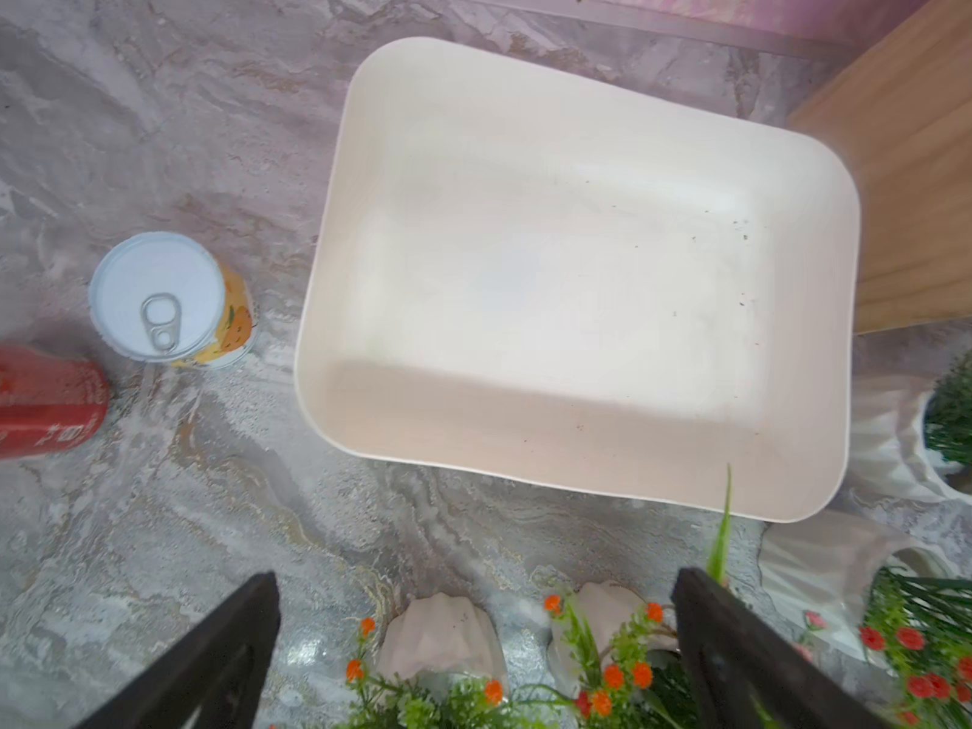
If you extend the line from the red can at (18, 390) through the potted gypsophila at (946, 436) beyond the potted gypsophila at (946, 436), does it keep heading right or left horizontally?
right
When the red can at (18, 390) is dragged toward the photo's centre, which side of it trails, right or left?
left
